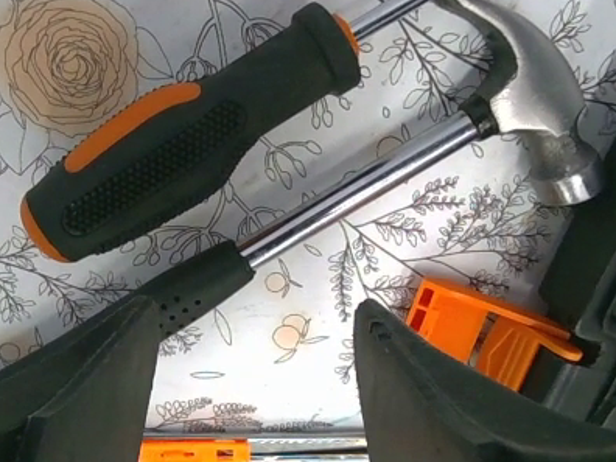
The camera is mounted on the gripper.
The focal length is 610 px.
Operator: In this photo, which edge of the large screwdriver located at (176, 143) faces toward the hammer located at (529, 97): right or left? Answer in JSON.
Robot: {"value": "right"}
Operator: Spin the picture half a turn in its own plane. Which side of the large screwdriver located at (176, 143) is the orange latch located at (448, 313) on then, right or left? Answer in JSON.
Robot: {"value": "left"}
Operator: To tap the hammer located at (529, 97) on the edge nearest to the gripper, which edge should the gripper aim for, right or left as seen by the camera? Answer in JSON.
Robot: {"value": "left"}
Operator: After a quarter turn to the right, which edge would the orange latch located at (448, 313) be closer to, the top or bottom? Answer in JSON.
Robot: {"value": "bottom"}
